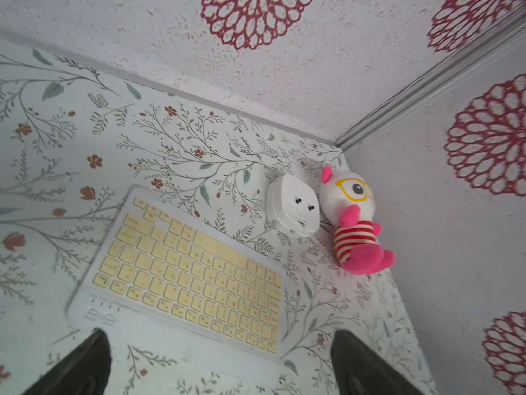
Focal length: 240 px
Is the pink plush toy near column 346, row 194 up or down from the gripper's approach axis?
For pointing at the pink plush toy near column 346, row 194, the required vertical shift in gripper coordinates is down.
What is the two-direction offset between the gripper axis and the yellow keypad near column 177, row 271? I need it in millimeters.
To line the gripper up with the yellow keypad near column 177, row 271 in its own frame, it should move 59 millimeters to the left and 91 millimeters down.
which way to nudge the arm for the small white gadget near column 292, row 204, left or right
Right, I think.
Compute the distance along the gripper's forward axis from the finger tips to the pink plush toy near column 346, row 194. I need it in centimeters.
Close to 33.2 centimeters.
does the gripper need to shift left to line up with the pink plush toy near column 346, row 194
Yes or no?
no
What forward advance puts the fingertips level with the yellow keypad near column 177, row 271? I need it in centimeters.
14.5 centimeters or so.
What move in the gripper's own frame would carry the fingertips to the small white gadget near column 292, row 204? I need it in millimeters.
Go 96 millimeters to the right, 71 millimeters down and 266 millimeters forward.
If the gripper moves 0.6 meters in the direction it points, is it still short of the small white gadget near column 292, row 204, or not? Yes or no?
no
